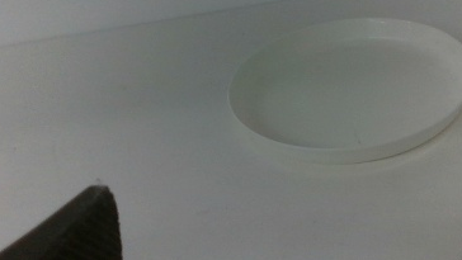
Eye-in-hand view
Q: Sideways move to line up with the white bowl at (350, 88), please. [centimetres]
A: Right: 6.3 cm
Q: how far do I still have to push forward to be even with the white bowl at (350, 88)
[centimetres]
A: Approx. 32.1 cm
